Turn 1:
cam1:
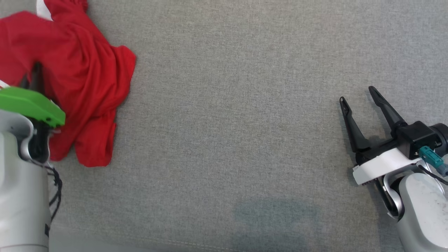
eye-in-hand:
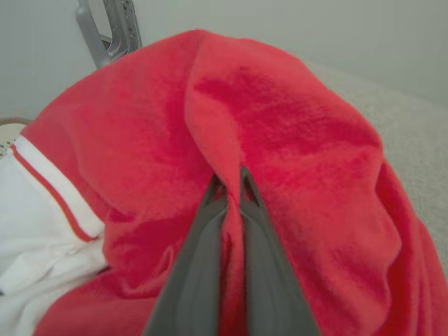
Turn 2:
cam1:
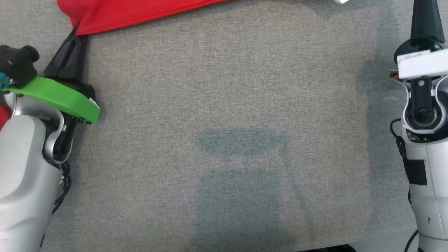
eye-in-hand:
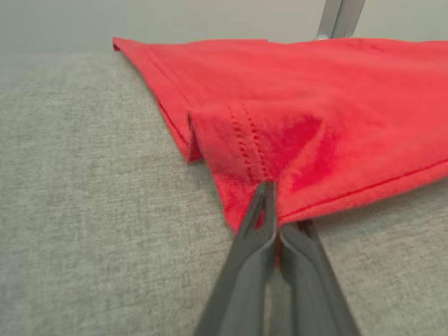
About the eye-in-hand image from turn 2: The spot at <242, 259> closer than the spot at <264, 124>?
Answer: yes
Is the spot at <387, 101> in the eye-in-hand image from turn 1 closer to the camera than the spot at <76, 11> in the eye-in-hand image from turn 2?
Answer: yes
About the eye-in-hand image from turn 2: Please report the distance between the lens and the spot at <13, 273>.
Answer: roughly 85 mm
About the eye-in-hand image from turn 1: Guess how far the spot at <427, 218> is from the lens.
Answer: roughly 148 mm
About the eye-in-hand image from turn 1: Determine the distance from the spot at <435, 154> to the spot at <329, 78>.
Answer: roughly 117 mm
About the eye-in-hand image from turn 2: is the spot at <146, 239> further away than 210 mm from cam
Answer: no
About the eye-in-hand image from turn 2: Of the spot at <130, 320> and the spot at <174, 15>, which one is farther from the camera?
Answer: the spot at <174, 15>
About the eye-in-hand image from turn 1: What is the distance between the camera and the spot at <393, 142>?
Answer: roughly 185 mm
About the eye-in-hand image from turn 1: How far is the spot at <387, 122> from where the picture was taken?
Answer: roughly 200 mm
